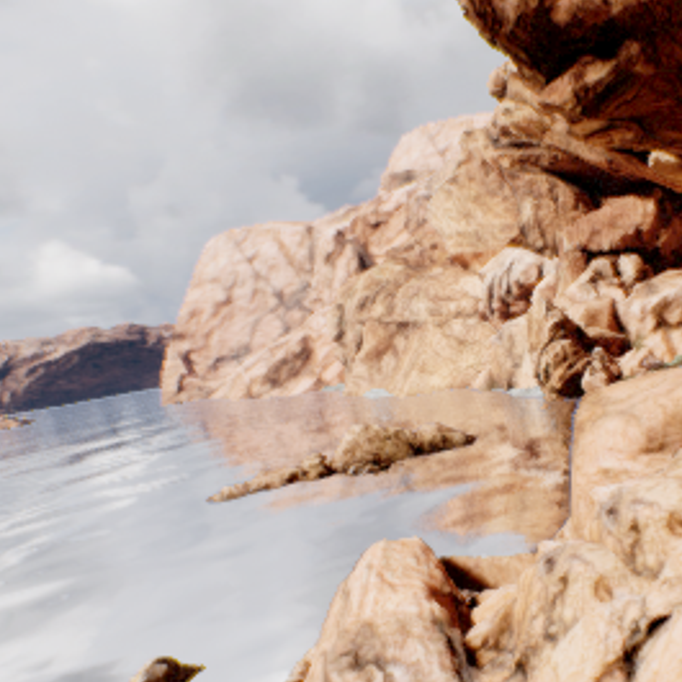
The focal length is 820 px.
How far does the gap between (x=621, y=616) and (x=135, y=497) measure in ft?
169

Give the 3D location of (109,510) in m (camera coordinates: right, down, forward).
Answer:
(-14.19, 11.05, 54.92)

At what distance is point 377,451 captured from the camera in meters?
52.6

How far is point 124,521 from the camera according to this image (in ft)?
166

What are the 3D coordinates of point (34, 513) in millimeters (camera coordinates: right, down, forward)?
(-19954, 11921, 59087)

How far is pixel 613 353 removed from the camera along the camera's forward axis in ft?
223

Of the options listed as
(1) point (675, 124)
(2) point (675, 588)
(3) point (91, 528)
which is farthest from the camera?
(3) point (91, 528)

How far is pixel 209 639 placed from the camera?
27.8 m

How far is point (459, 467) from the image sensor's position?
4732 centimetres

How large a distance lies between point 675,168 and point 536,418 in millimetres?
21454

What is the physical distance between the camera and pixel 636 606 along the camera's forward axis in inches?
372

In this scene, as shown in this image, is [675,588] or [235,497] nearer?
[675,588]

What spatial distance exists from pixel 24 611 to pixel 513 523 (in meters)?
20.5

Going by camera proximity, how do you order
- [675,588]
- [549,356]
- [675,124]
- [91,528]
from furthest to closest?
1. [549,356]
2. [91,528]
3. [675,124]
4. [675,588]

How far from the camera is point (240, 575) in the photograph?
3454 centimetres

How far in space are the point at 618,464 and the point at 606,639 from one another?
3.40 metres

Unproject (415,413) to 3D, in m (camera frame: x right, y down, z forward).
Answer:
(7.07, 6.76, 74.56)

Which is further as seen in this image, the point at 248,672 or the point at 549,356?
the point at 549,356

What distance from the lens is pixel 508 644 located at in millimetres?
11282

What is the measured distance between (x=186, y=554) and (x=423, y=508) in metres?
11.2

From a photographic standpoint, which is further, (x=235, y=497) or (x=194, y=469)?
(x=194, y=469)

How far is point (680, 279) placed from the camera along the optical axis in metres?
70.4

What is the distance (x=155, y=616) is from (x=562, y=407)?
38862 mm
